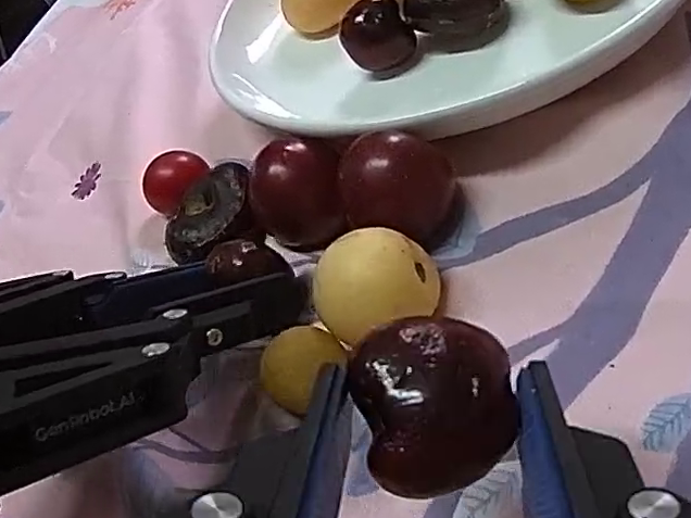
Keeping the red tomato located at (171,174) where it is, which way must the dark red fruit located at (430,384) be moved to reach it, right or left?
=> left
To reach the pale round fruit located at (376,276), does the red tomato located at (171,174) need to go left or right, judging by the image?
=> right
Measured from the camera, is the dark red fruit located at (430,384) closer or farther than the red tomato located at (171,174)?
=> closer
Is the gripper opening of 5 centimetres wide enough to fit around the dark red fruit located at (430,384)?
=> yes
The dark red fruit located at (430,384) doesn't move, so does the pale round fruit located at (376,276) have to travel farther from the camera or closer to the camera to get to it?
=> closer
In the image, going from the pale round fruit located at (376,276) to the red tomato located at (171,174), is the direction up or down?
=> up
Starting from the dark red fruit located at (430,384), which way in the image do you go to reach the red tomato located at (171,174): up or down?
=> up
